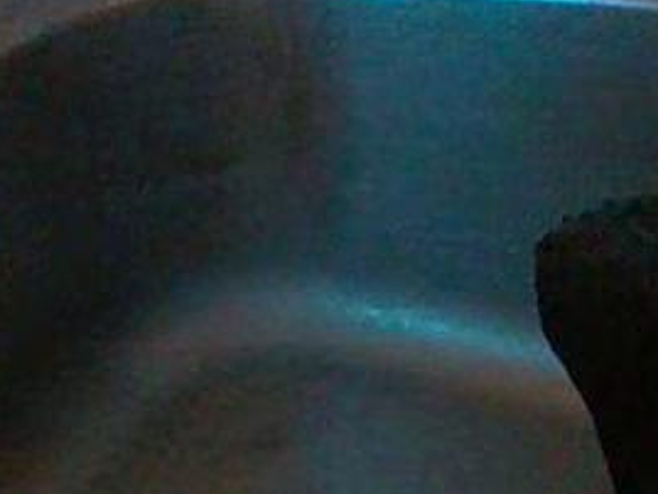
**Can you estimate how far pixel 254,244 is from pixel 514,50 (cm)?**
Roughly 13.7 centimetres.

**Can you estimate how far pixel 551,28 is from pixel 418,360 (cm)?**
Roughly 15.0 centimetres.

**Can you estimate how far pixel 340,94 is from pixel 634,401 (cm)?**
Roughly 33.3 centimetres.

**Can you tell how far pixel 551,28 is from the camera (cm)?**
That's 38.7 centimetres.

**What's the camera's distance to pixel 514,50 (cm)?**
39.3 centimetres, roughly.

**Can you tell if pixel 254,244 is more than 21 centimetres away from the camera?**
yes

